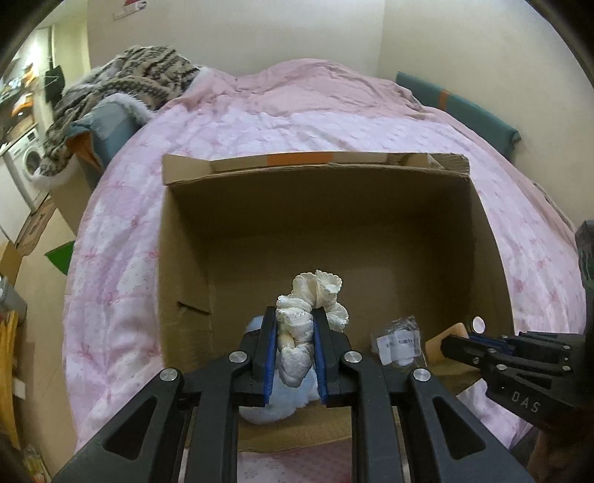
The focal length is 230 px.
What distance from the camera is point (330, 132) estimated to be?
0.55 meters

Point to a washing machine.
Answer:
(28, 164)

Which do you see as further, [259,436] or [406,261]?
[406,261]

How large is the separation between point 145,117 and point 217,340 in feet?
1.92

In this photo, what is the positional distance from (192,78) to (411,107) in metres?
1.06

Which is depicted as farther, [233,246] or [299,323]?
[233,246]

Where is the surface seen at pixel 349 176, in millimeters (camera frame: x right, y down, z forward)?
(43, -59, 167)

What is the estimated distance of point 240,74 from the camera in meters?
1.10

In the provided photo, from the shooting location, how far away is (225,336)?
0.20 meters

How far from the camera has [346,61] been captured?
1.18 meters

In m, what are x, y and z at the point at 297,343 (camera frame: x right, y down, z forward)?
(0.001, 0.043, 0.102)

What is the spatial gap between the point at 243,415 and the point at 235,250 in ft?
0.53

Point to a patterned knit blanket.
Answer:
(123, 86)

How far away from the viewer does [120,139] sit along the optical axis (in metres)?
0.35

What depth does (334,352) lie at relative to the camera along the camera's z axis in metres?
0.08

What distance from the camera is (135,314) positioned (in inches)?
8.42

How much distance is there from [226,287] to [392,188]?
0.615 ft

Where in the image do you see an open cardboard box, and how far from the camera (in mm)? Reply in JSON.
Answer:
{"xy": [371, 208], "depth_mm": 222}

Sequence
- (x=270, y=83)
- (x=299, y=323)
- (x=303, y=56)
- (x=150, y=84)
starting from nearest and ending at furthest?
(x=299, y=323) < (x=150, y=84) < (x=270, y=83) < (x=303, y=56)

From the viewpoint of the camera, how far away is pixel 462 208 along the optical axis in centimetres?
19.2
